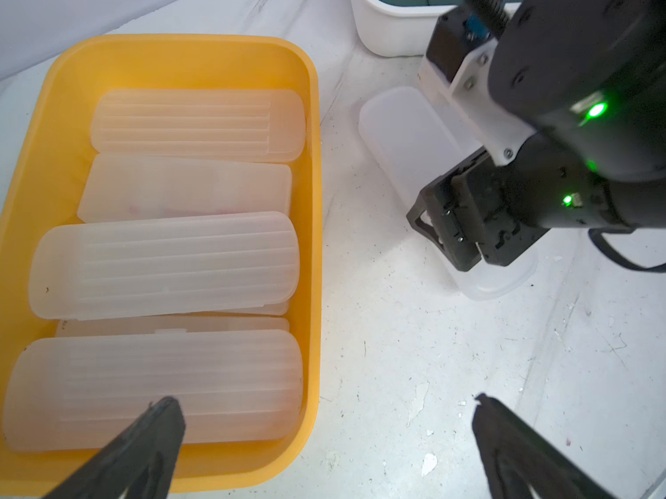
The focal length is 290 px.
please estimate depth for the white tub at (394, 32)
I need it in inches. 13.1 in.
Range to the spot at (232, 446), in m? 0.221 m.
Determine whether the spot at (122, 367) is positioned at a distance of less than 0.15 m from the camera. No.
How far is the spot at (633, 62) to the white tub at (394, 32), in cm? 30.5 cm.
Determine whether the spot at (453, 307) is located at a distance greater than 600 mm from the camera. No.
